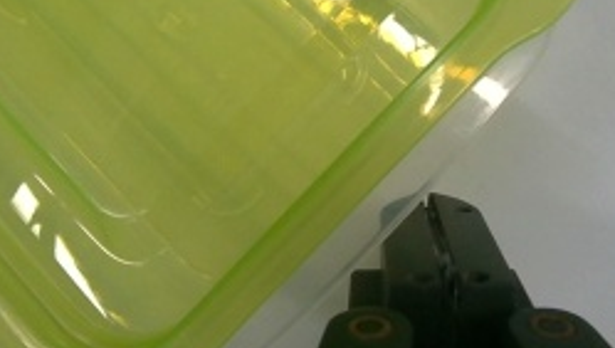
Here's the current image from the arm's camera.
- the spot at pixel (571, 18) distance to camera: 5.0 inches
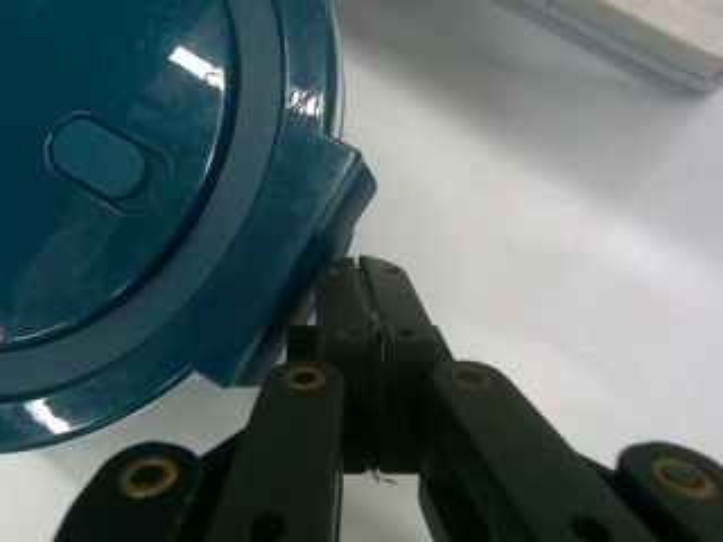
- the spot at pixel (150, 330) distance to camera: 3.6 inches
